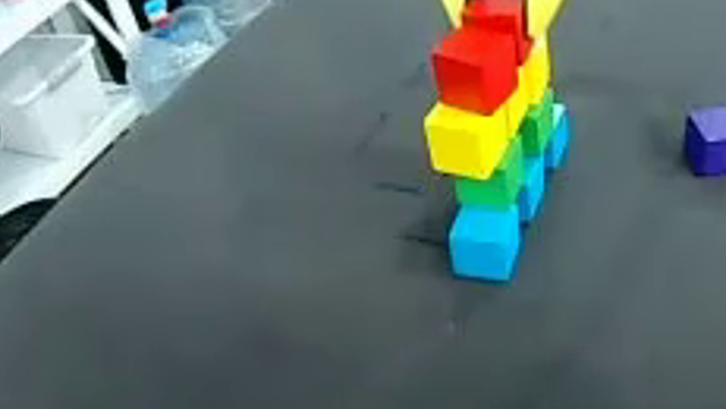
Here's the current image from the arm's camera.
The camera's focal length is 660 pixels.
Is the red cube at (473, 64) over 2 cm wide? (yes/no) yes
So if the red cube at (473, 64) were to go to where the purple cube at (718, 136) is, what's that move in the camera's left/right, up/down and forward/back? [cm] 15.4 right, 2.4 down and 6.7 forward
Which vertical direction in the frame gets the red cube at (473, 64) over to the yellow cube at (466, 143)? down
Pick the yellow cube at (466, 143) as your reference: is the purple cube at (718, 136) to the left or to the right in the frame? right
